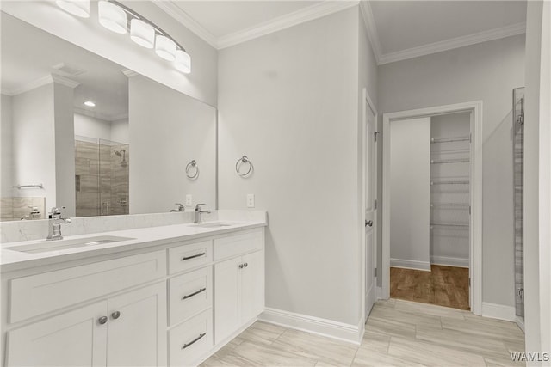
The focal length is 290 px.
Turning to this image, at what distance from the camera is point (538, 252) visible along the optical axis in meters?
0.36

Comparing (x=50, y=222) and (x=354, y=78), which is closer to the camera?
(x=50, y=222)

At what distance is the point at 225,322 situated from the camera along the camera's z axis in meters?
2.05

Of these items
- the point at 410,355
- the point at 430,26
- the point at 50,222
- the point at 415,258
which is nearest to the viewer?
the point at 50,222

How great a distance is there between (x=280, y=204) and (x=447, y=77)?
2.08 meters

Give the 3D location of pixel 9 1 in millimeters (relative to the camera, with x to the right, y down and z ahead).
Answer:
(-1351, -926, 1484)

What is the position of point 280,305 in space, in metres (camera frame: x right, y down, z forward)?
(0.04, 1.03, 2.48)

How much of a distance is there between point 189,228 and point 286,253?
822 mm

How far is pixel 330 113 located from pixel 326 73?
330 mm

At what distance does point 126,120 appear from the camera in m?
2.06

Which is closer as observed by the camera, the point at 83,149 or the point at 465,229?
the point at 83,149

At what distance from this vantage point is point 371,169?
9.30ft

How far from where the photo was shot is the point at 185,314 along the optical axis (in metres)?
1.72

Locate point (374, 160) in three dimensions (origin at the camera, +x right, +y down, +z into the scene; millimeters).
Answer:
(983, -232, 2920)

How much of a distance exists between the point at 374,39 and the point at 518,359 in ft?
9.11

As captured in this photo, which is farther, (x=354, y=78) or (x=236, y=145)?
(x=236, y=145)

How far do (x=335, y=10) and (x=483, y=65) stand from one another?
5.11 feet

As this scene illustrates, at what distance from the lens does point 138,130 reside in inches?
84.0

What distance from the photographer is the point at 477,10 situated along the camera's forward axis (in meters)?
2.41

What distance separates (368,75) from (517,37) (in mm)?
1372

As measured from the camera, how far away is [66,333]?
45.8 inches

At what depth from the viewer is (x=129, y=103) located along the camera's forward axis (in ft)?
6.82

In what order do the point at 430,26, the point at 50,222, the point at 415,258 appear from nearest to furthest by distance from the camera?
1. the point at 50,222
2. the point at 430,26
3. the point at 415,258
